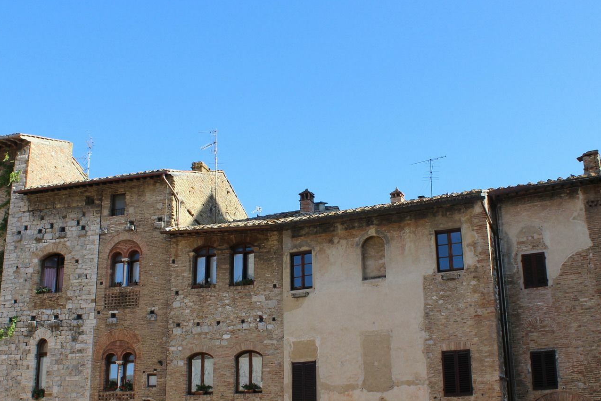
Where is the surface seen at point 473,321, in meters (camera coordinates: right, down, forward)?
(4.99, 3.49, 22.96)

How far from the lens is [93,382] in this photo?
26.5 metres

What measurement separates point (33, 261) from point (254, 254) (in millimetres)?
8529

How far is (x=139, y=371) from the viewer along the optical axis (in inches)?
1034

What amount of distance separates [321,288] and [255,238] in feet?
9.85

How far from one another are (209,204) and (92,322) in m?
6.56

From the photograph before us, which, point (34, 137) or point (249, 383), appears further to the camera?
point (34, 137)

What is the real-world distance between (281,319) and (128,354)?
5.61 metres

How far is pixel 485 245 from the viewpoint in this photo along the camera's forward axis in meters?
23.4

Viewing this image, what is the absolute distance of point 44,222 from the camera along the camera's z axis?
95.4ft

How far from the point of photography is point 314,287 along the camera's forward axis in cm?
2522

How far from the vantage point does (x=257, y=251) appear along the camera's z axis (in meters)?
26.3

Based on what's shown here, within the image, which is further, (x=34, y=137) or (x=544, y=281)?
(x=34, y=137)

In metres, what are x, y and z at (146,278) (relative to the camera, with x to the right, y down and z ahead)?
(-5.31, 2.68, 27.18)

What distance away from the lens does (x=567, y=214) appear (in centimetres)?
2401

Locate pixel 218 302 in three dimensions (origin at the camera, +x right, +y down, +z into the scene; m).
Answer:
(-2.72, 3.39, 26.17)

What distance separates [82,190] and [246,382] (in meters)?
9.59

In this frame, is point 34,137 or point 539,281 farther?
point 34,137

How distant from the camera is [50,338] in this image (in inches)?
1080

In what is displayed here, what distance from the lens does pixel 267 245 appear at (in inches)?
1035

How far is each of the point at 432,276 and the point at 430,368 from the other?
2.72 metres
